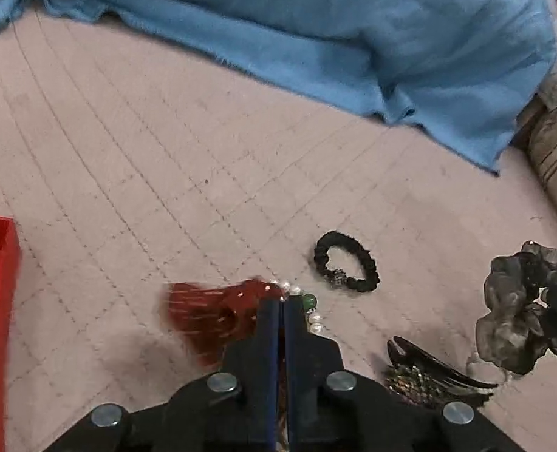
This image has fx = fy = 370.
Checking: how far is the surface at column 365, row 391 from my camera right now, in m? about 0.079 m
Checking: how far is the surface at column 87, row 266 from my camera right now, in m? about 0.211 m
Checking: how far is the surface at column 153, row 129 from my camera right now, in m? about 0.302 m
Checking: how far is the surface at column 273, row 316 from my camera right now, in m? about 0.112 m
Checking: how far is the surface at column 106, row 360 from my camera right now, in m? about 0.186 m
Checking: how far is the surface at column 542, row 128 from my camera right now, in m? about 0.614 m
